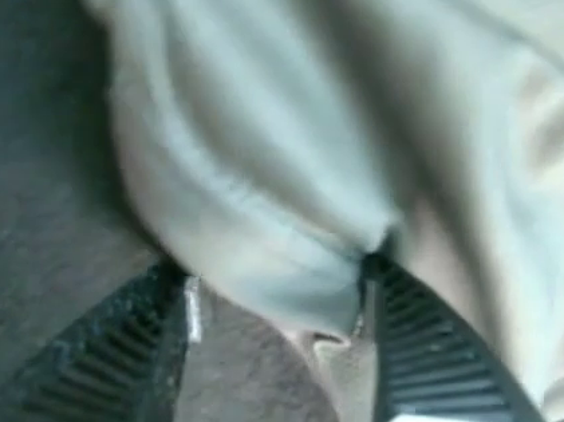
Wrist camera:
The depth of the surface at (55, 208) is 109 millimetres.
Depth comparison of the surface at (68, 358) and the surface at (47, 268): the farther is the surface at (47, 268).
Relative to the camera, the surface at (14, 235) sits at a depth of 112 millimetres.
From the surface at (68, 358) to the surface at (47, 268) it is 29 millimetres.
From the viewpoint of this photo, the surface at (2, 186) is 106 millimetres away.
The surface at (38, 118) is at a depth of 100 millimetres.
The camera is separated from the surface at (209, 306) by 123 millimetres.
